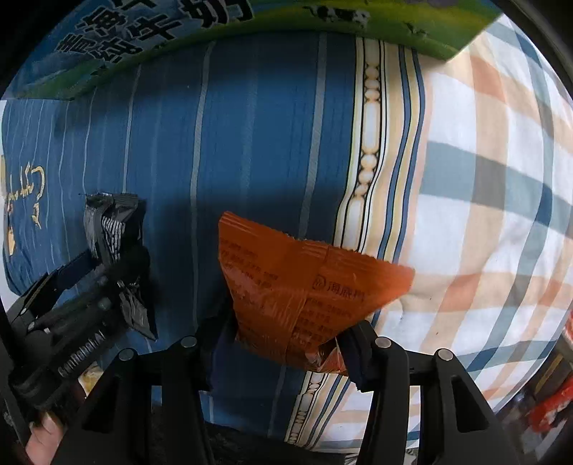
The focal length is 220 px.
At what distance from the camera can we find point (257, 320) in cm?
9.0

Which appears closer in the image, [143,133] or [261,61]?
[261,61]

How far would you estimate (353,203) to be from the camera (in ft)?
0.343

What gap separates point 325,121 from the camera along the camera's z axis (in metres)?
0.095

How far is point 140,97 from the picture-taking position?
10.4 centimetres

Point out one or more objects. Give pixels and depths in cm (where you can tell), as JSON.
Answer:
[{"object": "green-and-blue box", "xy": [250, 21]}, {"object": "orange packet", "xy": [297, 286], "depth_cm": 7.8}]

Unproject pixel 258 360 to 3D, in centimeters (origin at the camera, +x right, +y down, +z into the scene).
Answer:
(-2.0, 8.8, 14.7)

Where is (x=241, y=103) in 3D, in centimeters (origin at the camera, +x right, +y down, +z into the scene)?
(-2.3, -7.4, 9.8)

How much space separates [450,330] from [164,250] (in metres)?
0.206

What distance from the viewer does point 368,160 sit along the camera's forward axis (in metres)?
0.097

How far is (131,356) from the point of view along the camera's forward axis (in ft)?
0.207

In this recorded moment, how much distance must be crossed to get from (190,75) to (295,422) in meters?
0.300

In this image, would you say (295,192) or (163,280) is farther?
(163,280)

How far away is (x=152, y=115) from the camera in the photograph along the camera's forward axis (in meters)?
0.107

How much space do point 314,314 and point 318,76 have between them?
0.112 metres

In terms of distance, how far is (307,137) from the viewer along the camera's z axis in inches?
3.90

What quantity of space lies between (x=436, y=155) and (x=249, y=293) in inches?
4.49

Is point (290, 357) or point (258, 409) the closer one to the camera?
point (290, 357)
